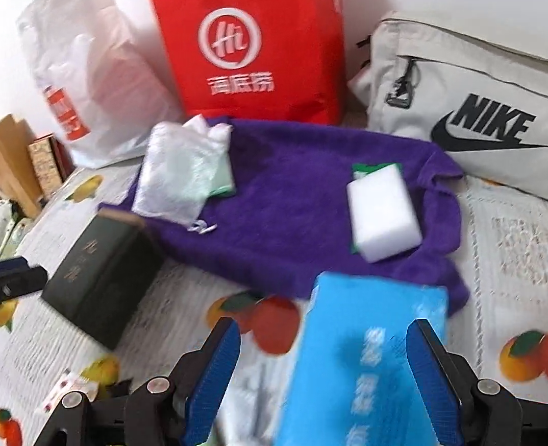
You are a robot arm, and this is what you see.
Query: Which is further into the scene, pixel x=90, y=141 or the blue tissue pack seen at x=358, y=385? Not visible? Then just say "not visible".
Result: pixel x=90, y=141
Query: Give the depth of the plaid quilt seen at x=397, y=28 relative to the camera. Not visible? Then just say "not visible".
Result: not visible
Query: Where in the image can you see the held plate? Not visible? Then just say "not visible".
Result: not visible
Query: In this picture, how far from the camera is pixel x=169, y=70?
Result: around 495 mm
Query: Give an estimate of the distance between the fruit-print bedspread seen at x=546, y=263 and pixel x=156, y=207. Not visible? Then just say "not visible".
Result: around 416 mm
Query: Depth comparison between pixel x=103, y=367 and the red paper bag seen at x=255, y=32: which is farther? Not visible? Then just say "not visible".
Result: the red paper bag seen at x=255, y=32
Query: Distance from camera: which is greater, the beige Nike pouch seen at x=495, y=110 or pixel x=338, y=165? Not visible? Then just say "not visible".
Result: pixel x=338, y=165
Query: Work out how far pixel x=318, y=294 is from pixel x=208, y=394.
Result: around 125 mm
